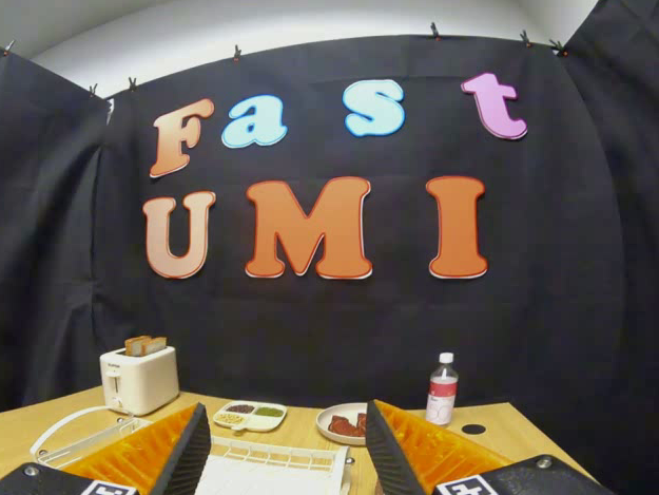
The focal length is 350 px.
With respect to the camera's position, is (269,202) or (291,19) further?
(291,19)

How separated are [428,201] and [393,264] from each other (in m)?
0.216

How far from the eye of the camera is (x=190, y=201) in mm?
1025

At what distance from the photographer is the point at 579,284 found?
2.522ft

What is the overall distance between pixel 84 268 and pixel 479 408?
1.333 metres

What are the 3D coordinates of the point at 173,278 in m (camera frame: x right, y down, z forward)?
(-0.480, 0.106, 0.988)

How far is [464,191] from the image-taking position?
0.880 m

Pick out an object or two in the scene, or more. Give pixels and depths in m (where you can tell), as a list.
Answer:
- white toaster (139, 378): 0.602 m
- water bottle (443, 388)
- wooden table (528, 437): 0.494 m
- divided snack dish (252, 416): 0.663 m

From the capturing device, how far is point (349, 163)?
95.7 centimetres

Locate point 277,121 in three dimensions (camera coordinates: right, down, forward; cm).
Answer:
(-15.5, -46.6, 103.8)

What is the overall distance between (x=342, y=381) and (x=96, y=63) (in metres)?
2.441

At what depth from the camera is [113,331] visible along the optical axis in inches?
39.00

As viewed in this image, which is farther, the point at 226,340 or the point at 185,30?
the point at 185,30

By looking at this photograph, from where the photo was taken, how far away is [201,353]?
3.013 feet

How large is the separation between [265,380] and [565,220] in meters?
0.991

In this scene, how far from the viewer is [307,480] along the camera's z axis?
0.405 m

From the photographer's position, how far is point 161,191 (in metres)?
1.067

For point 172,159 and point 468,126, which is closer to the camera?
point 468,126
